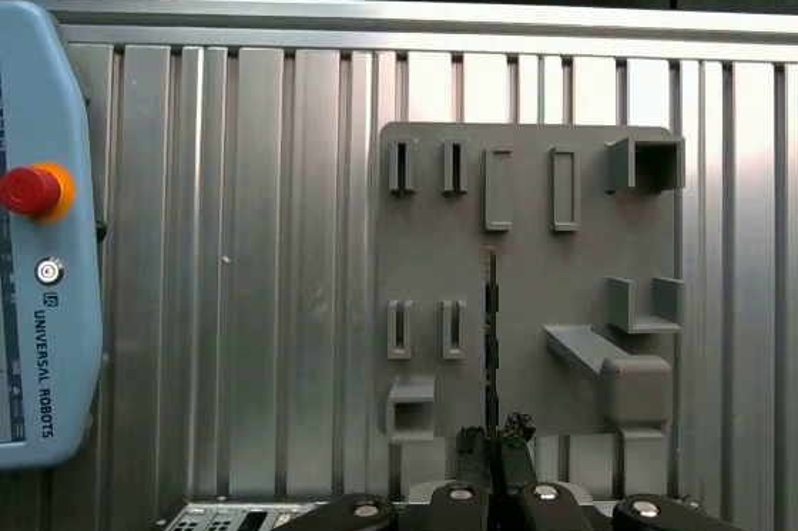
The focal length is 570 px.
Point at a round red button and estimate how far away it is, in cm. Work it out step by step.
Location: (30, 188)
Endpoints: (30, 167), (30, 215)
Apparent size = 215 − 167 = 48 px
Physical size ≈ 2.9 cm
Distance = focal length × physical size ÷ apparent size = 570 × 2.9 ÷ 48 = 34.4 cm
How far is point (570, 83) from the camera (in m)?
0.409
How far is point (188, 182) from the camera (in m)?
0.389
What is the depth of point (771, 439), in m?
0.404
